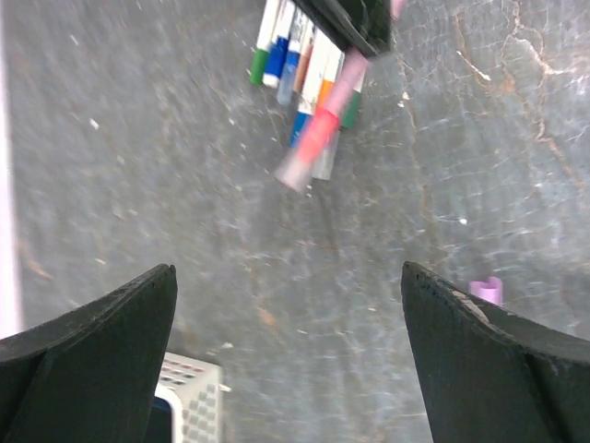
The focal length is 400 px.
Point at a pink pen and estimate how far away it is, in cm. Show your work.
Location: (293, 173)
Edges: (287, 185), (364, 56)
Apparent size = √((364 − 287)² + (185 − 56)²) = 150 px
Real size ≈ 6.8 cm
Depth = focal length × real size / apparent size = 400 × 6.8 / 150 = 18.1 cm
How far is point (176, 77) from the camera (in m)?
0.402
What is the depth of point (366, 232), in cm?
34.5
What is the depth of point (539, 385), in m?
0.066
